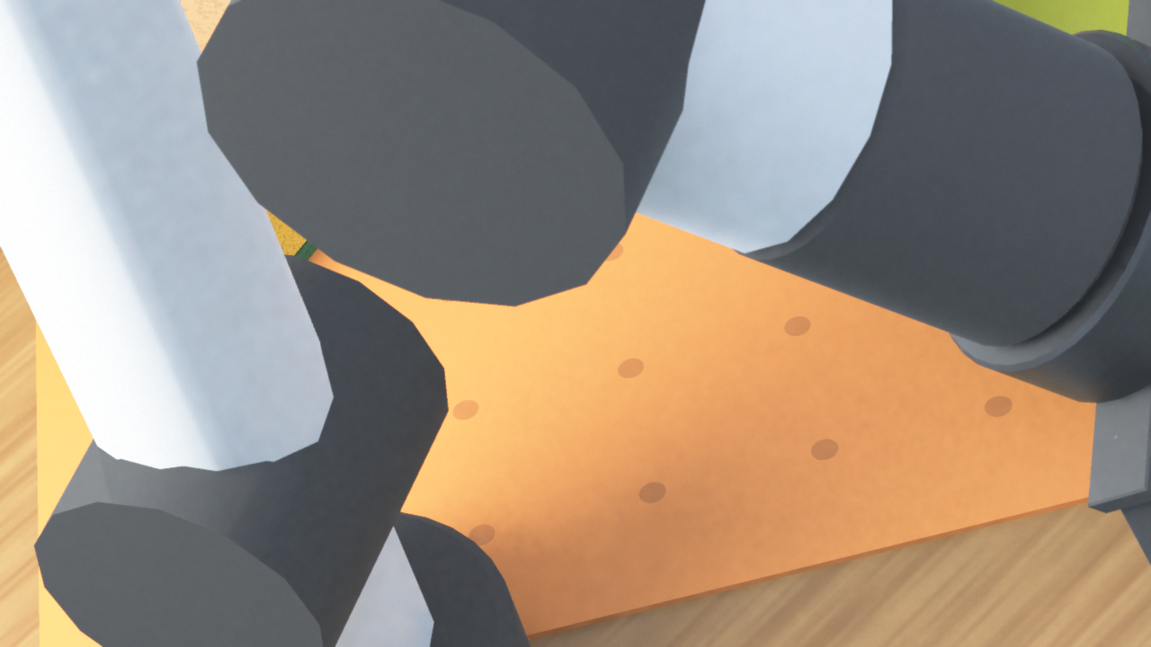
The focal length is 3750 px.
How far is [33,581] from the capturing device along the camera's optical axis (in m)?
1.184

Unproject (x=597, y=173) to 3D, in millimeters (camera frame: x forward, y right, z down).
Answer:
(674, 4, -27)

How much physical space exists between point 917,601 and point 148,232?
0.285m

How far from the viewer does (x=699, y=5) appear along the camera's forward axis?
0.695 metres

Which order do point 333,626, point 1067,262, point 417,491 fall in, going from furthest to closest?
point 417,491 → point 333,626 → point 1067,262

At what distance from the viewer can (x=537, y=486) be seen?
115.7cm

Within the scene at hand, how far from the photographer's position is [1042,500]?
3.625 feet

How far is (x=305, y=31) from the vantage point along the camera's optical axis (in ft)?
2.204

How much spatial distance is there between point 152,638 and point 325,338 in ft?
0.313

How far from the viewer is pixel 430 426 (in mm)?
1042

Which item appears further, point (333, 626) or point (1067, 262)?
point (333, 626)

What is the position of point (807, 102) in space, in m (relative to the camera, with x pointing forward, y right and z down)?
(0.712, 0.044, -0.042)

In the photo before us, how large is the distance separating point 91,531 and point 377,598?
92mm

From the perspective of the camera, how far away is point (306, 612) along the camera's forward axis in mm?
985

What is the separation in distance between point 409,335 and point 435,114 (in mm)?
355

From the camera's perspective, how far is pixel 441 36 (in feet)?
2.166

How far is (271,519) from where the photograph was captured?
980 mm

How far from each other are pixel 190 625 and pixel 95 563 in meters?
0.031

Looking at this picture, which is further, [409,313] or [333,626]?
[409,313]

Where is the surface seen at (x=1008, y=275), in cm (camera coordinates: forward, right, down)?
(74.6, 8.6, -1.0)

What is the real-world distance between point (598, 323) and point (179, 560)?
0.248 metres

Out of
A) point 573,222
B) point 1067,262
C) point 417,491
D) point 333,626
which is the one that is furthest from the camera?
point 417,491

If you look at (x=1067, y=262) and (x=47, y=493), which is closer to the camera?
(x=1067, y=262)
